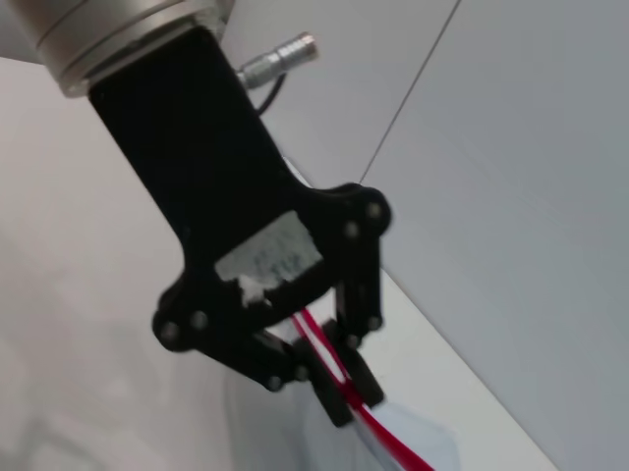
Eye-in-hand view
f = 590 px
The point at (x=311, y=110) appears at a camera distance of 0.690 m.
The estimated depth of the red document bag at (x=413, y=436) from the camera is 0.440 m.
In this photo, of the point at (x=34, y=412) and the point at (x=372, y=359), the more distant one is the point at (x=372, y=359).
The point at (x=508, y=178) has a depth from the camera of 0.509 m.
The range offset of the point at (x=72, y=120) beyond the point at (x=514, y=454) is 0.091 m.
